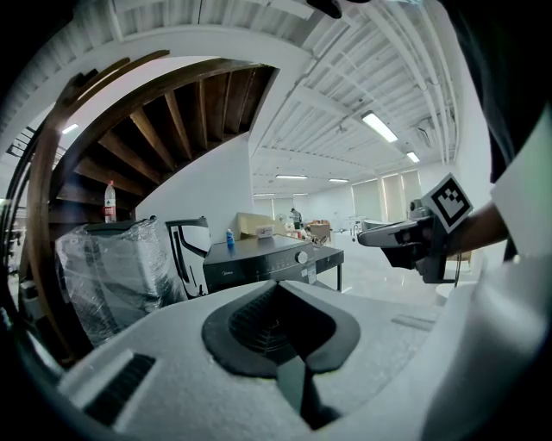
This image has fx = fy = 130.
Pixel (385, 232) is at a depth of 17 centimeters.
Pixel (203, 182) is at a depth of 171 centimeters.
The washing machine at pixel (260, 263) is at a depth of 59 centimeters.
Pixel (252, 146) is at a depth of 229 centimeters.
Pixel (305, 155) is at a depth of 335 centimeters.
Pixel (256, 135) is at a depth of 194 centimeters.
